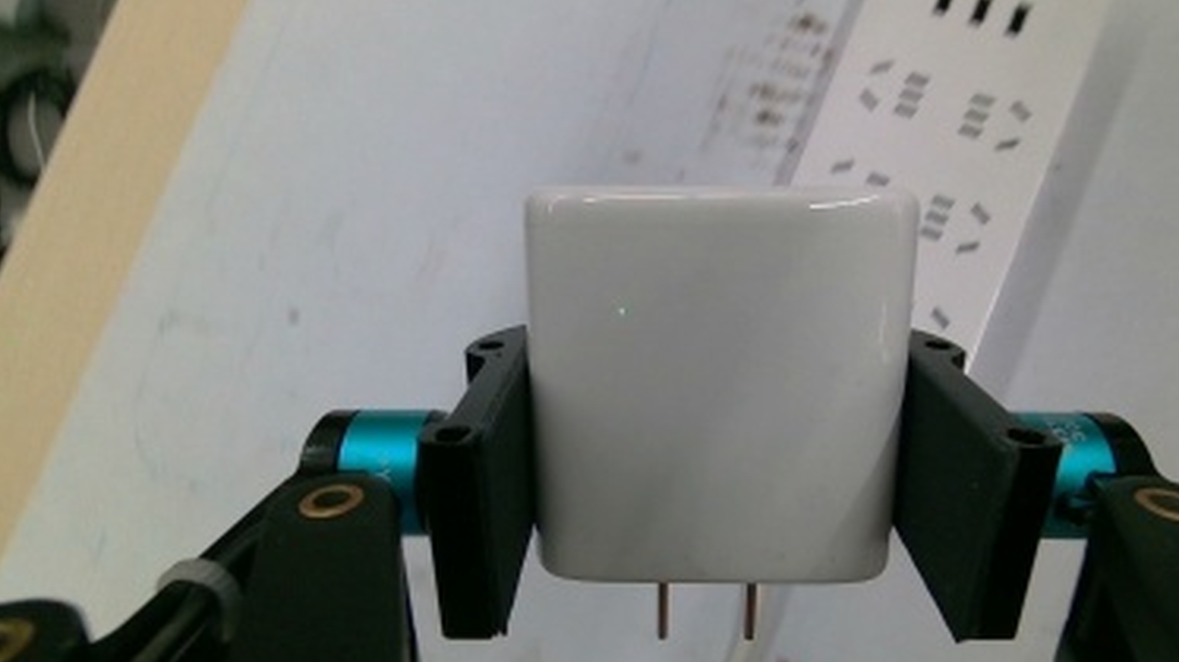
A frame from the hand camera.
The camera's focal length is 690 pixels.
### Confirm or deny: the white square plug adapter is wider than 2 cm.
A. No
B. Yes
B

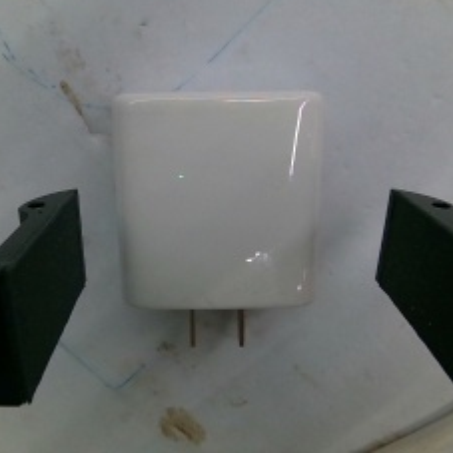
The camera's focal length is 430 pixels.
### Confirm or deny: the white charger is wider than 9 cm.
A. Yes
B. No
B

